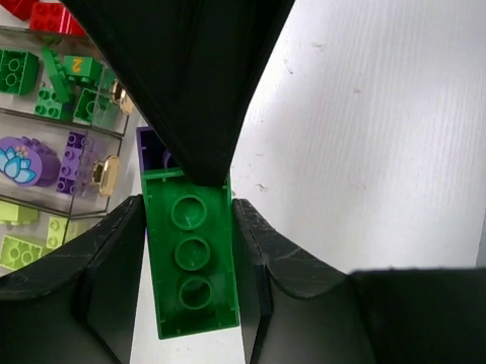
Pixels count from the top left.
> The green lego at (18, 66) stays where it is. Does the purple lego at (31, 164) need to move up or down in the image to get there?
up
> Is the green lego at (18, 66) more than 7.6 centimeters wide? Answer yes or no.
no
